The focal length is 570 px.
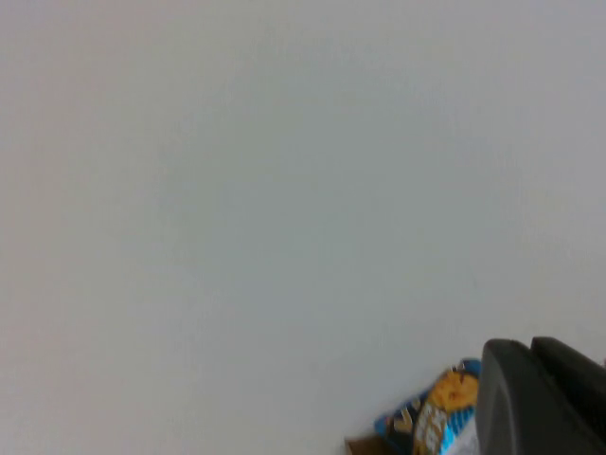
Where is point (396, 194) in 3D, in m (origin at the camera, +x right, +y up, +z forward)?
(0.092, 0.039, 0.544)

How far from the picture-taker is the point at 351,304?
0.56m

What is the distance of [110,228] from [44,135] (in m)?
0.09

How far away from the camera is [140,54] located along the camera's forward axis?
45.8cm

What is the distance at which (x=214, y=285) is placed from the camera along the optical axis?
1.692 feet

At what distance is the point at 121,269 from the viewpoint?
0.49 meters

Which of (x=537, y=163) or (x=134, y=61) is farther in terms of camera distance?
(x=537, y=163)

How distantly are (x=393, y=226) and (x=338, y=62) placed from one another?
6.34 inches

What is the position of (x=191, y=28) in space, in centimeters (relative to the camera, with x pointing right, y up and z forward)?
(-8.7, 16.6, 46.3)

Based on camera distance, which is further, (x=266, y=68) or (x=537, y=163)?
(x=537, y=163)

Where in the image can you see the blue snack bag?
[432, 417]

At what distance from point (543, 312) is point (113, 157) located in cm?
46.4

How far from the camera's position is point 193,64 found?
470 millimetres

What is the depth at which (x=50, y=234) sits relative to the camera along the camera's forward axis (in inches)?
18.54

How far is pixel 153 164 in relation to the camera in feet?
1.57

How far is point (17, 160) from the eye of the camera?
453 mm

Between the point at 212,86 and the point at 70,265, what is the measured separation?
191 millimetres

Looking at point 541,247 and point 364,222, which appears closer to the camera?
point 364,222
